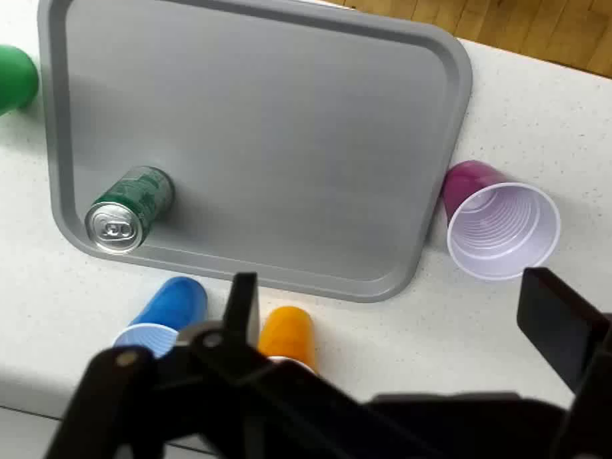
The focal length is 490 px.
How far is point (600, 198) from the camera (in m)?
0.51
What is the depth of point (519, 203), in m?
0.46
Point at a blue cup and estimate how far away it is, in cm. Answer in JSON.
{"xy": [176, 309], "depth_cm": 52.0}
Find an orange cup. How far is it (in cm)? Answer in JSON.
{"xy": [285, 341], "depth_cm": 52.6}
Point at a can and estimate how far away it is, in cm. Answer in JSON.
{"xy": [135, 201], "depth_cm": 44.9}
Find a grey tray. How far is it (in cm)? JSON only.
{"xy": [289, 101], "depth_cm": 48.9}
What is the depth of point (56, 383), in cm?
68.4
